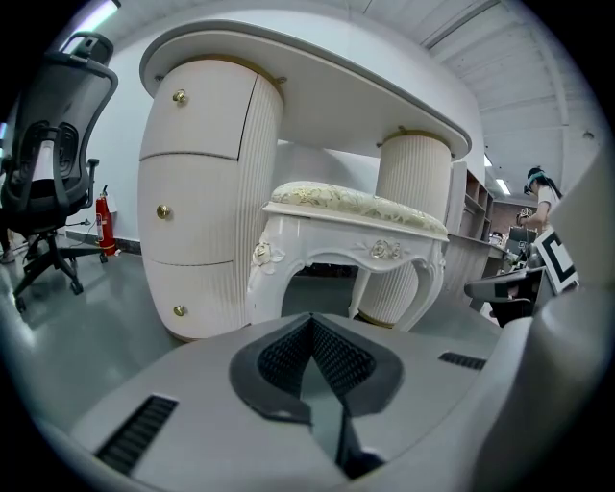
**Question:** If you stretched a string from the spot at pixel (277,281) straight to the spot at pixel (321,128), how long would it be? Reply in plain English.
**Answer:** I get 22.3 in.

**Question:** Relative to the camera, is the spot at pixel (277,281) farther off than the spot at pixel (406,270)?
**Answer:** no

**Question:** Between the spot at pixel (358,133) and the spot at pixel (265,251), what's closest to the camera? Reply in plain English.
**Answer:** The spot at pixel (265,251) is nearer.

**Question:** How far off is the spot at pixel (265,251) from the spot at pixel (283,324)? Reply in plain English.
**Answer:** Straight line: 3.5 in.

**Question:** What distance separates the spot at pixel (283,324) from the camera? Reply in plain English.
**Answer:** 3.7 in.

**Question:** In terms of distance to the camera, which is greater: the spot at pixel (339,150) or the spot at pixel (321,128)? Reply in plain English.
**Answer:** The spot at pixel (339,150) is farther.

